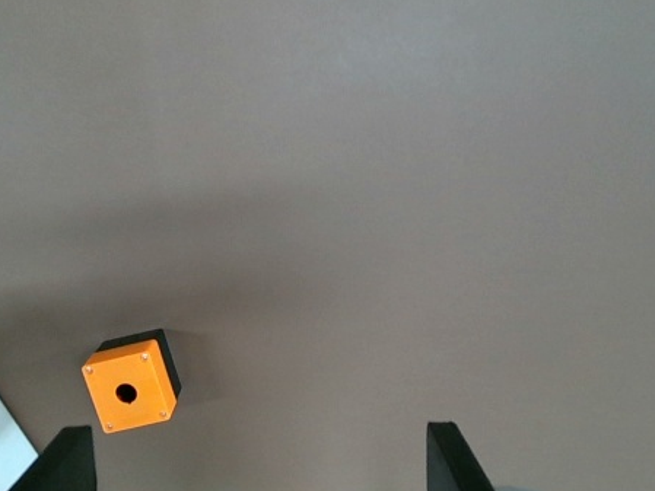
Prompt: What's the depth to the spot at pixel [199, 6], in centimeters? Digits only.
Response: 53.7

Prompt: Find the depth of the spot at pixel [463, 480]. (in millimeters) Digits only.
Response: 122

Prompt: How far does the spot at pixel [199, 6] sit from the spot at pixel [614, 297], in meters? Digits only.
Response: 0.535

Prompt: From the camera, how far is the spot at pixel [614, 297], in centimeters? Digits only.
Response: 63.2

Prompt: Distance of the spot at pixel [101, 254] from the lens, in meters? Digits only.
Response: 0.591

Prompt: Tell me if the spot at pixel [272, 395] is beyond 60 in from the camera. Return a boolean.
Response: false

